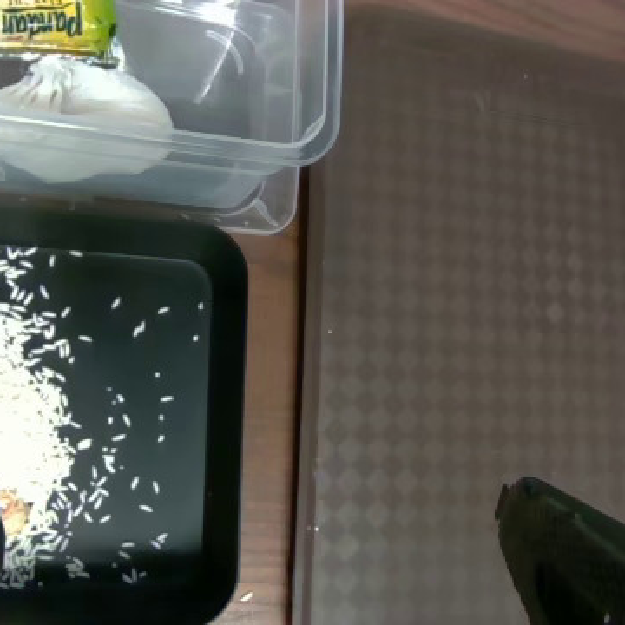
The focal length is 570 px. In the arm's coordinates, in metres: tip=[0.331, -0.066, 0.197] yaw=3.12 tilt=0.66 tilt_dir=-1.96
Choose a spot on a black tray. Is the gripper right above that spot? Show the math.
Black tray: at (169, 266)
Where the gripper would land: (135, 436)
Error right in the picture ≈ 0.014 m
Error up in the picture ≈ 0.090 m
Picture right, in the arm's axes = (cos(yaw), sin(yaw)) = (cos(3.12), sin(3.12)) = (-1.000, 0.022)
Picture up, in the arm's axes = (-sin(yaw), cos(yaw)) = (-0.022, -1.000)
Move = error right * picture right + error up * picture up = 0.014 * (-1.000, 0.022) + 0.090 * (-0.022, -1.000) = (-0.016, -0.090) m
New position = tip + move = (0.331, -0.066) + (-0.016, -0.090) = (0.315, -0.156) m
Distance to move = sqrt((-0.016)^2 + (-0.090)^2) = 0.091 m
Lined up (within 0.02 m)? 0.091 >= 0.02, so no
